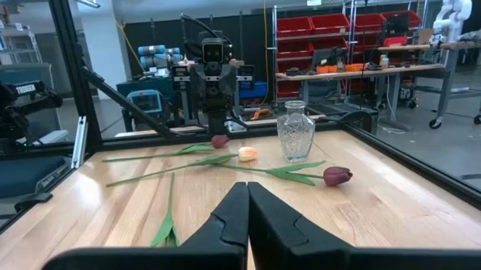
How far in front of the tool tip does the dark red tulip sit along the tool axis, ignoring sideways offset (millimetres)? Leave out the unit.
312

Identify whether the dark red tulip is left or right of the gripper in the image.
right

